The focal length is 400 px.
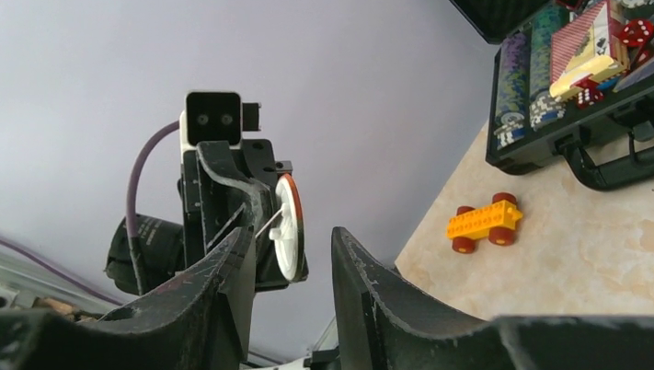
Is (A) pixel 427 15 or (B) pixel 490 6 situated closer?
(B) pixel 490 6

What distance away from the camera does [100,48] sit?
583 mm

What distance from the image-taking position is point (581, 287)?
0.393 metres

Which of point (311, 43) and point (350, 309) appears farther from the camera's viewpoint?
point (311, 43)

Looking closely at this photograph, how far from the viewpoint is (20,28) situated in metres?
0.556

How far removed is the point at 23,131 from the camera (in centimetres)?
60.6

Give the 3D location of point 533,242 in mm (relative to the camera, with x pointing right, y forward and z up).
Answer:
(234, 465, -65)

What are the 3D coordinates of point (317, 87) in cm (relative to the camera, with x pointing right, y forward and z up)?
(-1.6, 65.1, 15.9)

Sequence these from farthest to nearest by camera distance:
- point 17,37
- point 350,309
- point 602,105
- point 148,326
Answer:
point 17,37
point 602,105
point 350,309
point 148,326

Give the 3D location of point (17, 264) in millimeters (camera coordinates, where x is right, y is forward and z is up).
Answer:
(-547, 663, -141)

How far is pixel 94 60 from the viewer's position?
58.7 cm

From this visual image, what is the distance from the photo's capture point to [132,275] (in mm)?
301

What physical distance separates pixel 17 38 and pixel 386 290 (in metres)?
0.716

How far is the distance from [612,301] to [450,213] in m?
0.275

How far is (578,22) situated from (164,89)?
0.561 metres

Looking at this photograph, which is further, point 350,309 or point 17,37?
point 17,37

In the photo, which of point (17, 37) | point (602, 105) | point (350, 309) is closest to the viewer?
point (350, 309)

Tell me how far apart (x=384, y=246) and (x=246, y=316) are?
0.667m

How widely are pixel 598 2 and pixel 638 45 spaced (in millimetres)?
92

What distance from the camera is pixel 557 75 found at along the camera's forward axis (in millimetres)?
438

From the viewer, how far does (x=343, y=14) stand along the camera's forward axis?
619mm

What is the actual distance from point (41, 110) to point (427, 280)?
65.7cm

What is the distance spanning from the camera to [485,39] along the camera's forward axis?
609mm
